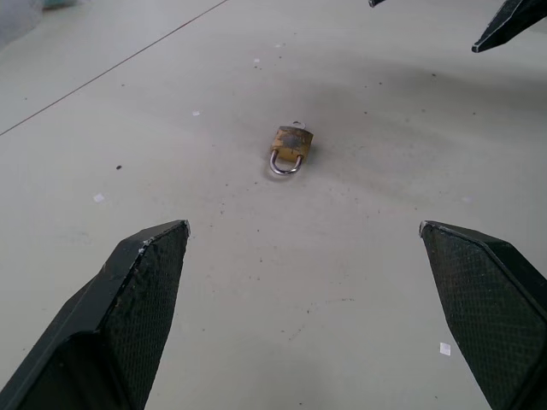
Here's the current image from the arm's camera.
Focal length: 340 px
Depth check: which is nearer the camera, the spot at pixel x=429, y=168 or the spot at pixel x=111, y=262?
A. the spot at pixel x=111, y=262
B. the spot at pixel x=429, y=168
A
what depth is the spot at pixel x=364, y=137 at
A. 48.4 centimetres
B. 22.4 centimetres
B
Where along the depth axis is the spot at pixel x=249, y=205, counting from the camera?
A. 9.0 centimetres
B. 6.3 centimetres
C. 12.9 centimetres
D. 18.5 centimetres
D
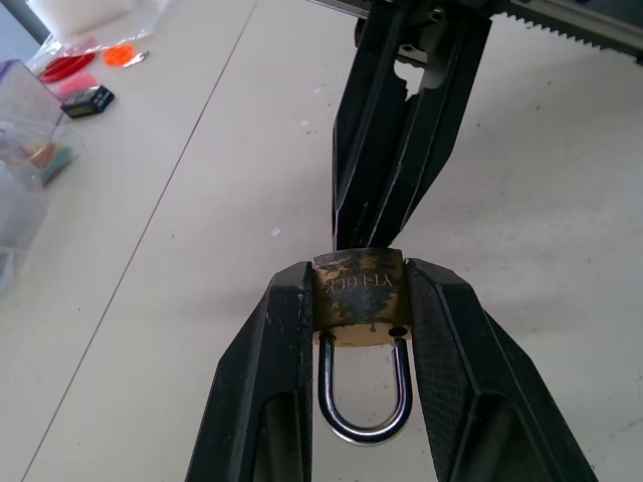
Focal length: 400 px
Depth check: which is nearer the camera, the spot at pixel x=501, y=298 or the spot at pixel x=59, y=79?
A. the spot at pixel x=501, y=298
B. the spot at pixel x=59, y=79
A
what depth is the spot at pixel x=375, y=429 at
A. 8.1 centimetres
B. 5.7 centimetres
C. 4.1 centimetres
A
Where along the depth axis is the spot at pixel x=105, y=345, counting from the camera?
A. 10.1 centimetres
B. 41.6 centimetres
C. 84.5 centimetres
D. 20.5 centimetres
D
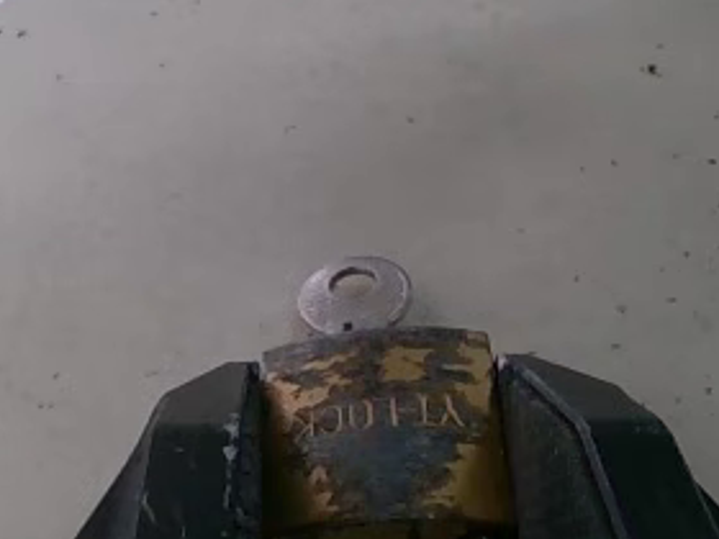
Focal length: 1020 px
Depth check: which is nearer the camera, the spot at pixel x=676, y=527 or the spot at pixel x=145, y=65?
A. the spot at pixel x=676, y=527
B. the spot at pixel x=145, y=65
A
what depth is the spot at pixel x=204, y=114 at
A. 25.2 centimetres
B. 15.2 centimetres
B
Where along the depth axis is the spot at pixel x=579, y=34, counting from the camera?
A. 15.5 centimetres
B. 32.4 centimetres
A
